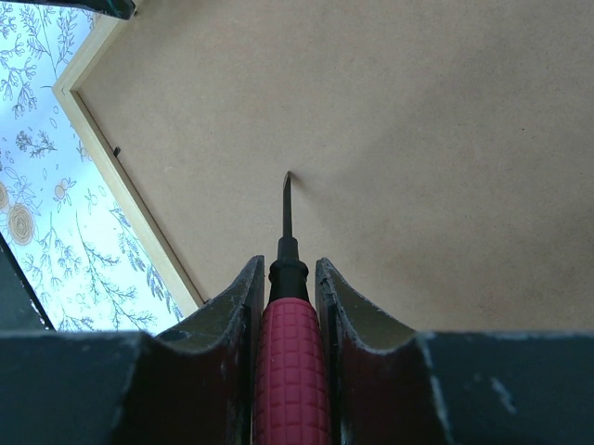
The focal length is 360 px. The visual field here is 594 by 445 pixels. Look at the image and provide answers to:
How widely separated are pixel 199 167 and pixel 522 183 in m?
0.19

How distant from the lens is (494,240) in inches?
7.07

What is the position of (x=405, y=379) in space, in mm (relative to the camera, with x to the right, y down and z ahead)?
(10, 14, 32)

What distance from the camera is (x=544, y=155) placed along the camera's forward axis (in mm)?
168

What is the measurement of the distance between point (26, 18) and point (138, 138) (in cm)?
16.8

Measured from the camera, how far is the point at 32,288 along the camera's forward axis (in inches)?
13.32

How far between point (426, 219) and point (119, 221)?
0.23 m

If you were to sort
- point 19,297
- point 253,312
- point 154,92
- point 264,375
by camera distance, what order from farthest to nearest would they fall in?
point 19,297 > point 154,92 > point 253,312 > point 264,375

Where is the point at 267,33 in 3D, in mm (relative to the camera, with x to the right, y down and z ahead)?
(-16, -113, 216)

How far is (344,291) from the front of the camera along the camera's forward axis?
0.11 meters

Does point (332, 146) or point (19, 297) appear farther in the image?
point (19, 297)

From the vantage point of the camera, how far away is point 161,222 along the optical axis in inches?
10.28

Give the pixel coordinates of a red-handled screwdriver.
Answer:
(291,370)

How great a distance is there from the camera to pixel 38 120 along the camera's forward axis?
1.030 ft

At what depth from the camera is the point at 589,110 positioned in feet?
0.53

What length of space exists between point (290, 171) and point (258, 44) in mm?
79

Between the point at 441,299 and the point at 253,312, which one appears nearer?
the point at 253,312

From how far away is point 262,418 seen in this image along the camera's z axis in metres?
0.06
